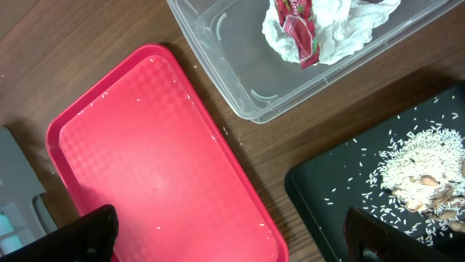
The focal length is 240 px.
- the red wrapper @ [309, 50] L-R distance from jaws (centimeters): 9.5 to the right
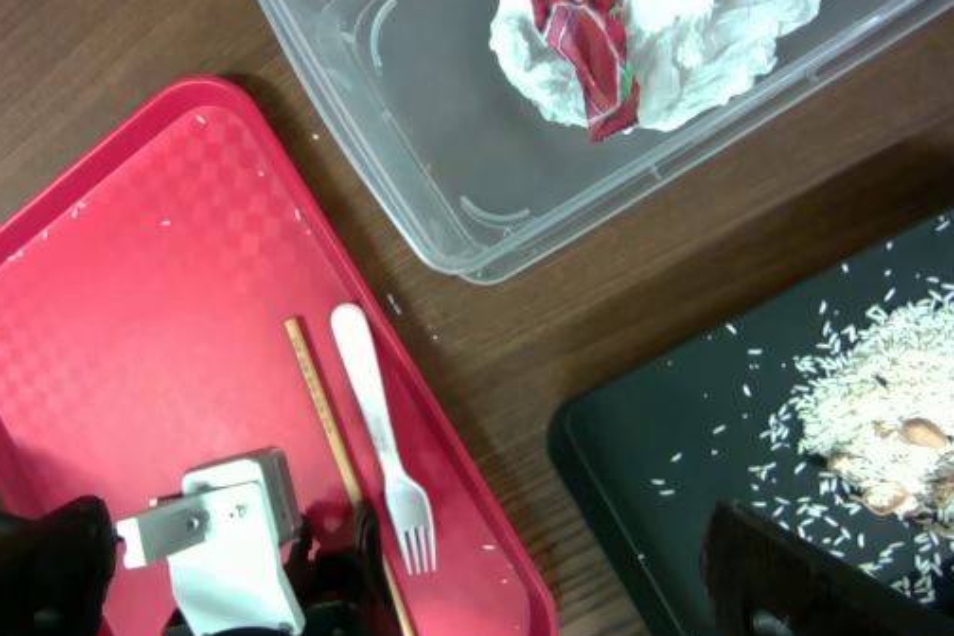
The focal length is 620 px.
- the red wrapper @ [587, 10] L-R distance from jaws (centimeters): 8.5 to the right
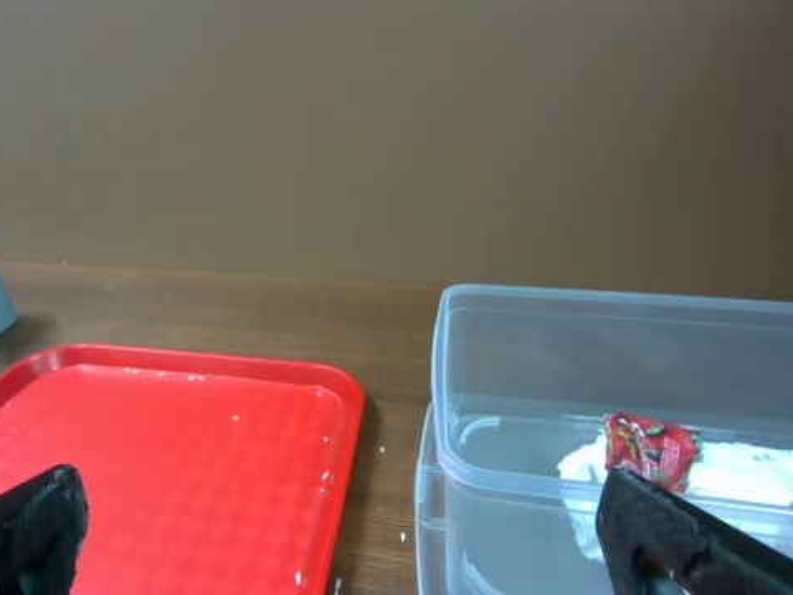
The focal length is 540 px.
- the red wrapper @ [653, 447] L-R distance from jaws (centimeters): 19.2 to the right
